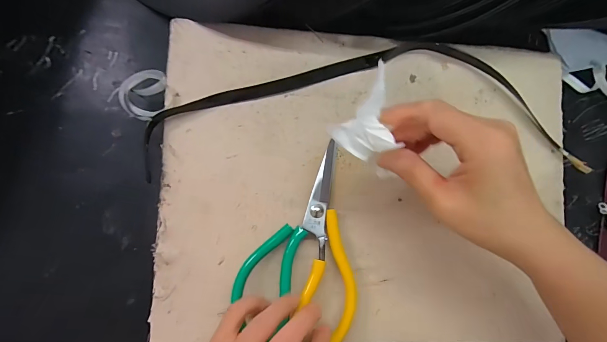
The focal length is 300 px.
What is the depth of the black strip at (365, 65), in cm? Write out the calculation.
Opposite edges: (146, 177), (591, 169)
Physical size ≈ 42.7 cm
Apparent size = √((591 − 146)² + (177 − 169)²) = 445 px
Depth = focal length × physical size ÷ apparent size = 300 × 42.7 ÷ 445 = 28.8 cm
